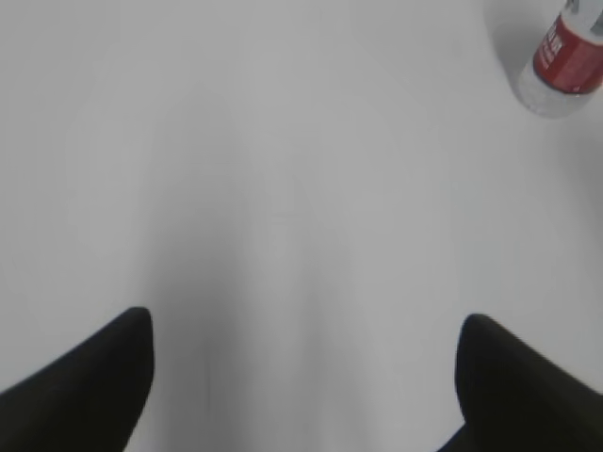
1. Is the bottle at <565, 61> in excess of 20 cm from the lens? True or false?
true
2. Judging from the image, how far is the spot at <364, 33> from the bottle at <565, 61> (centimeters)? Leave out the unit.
20
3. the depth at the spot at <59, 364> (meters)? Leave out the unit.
0.09
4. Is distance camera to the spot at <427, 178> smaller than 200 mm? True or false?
false
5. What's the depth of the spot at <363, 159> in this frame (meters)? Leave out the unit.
0.42
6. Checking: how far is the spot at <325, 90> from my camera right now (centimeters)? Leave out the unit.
46
